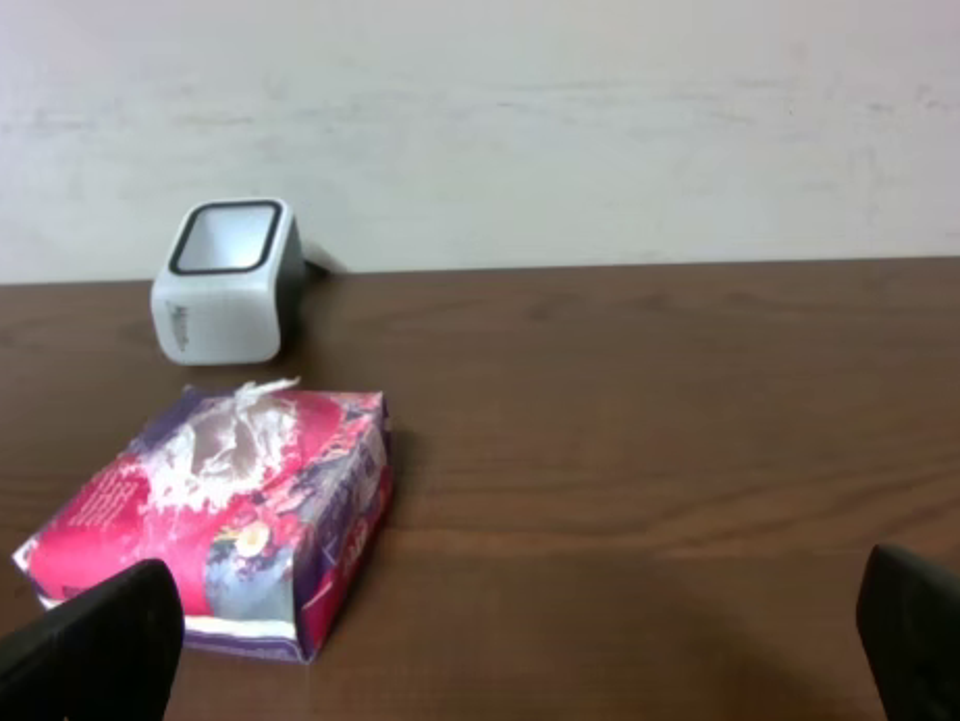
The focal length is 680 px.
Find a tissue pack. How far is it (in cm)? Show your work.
Location: (244, 491)
Endpoints: (85, 487), (370, 533)
Span in the image = √((370 - 85)² + (533 - 487)²) = 289 px
True span ≈ 12.2 cm
Distance from the camera = focal length × true span / span in the image = 680 × 12.2 / 289 = 28.7 cm
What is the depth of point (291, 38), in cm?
51.0
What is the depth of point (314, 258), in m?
0.607
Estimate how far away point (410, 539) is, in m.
0.334
